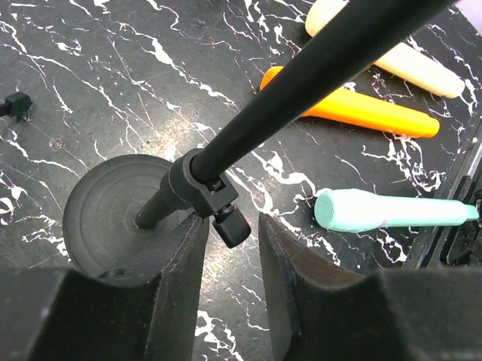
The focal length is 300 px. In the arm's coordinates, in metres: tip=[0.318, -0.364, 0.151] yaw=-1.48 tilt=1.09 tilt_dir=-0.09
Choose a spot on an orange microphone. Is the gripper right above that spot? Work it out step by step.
Orange microphone: pixel (349, 107)
Spot straight below the gripper: (231, 218)
Error right in the picture ≈ 0.161 m
Error up in the picture ≈ 0.126 m
Picture right, in the arm's axes = (cos(yaw), sin(yaw)) = (cos(-1.48), sin(-1.48)) = (0.091, -0.996)
Picture up, in the arm's axes = (-sin(yaw), cos(yaw)) = (0.996, 0.091)
Move = error right · picture right + error up · picture up = 0.161 · (0.091, -0.996) + 0.126 · (0.996, 0.091) = (0.140, -0.149) m
New position = tip + move = (0.318, -0.364) + (0.140, -0.149) = (0.458, -0.513) m
Length of the move = √(0.140² + (-0.149)²) = 0.204 m
Lined up (within 0.02 m)? 0.204 ≥ 0.02, so no
